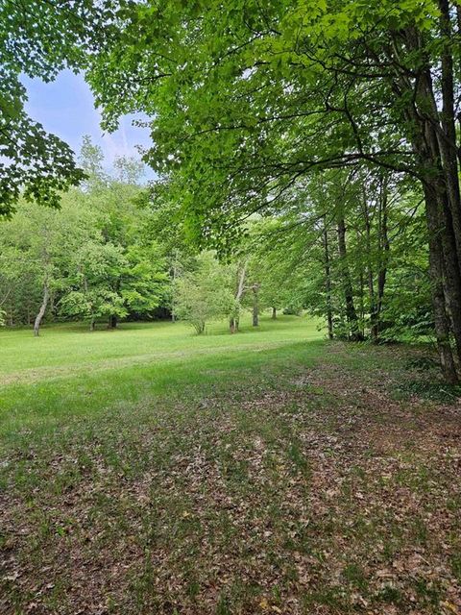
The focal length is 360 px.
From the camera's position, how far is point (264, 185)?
557 cm

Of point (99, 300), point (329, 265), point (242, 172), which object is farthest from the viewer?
point (99, 300)

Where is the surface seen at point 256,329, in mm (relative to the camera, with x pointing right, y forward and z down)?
(2330, 31406, 1907)

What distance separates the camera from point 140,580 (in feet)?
9.32

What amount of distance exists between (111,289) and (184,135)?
1479 inches

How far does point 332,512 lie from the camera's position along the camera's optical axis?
3537 millimetres

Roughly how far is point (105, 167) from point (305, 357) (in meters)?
39.2

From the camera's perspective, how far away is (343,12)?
3244 millimetres

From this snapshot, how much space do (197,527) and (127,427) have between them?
3.19m

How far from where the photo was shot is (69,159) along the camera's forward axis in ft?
16.8

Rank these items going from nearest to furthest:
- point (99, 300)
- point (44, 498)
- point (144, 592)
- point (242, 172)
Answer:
point (144, 592) < point (44, 498) < point (242, 172) < point (99, 300)

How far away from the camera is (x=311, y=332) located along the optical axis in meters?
26.5

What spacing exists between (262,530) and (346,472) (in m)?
1.43

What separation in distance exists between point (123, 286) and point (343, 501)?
129 ft

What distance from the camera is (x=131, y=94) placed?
689cm

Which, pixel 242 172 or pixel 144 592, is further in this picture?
pixel 242 172

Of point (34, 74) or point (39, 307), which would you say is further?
point (39, 307)

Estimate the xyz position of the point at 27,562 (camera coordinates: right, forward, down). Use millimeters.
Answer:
(-1763, 3090, 2213)

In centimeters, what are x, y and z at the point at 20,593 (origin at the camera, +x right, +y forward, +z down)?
(-164, 277, 223)

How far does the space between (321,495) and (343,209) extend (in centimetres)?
639

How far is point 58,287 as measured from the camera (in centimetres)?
3161

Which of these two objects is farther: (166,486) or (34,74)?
(34,74)

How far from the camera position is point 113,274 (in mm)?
38250
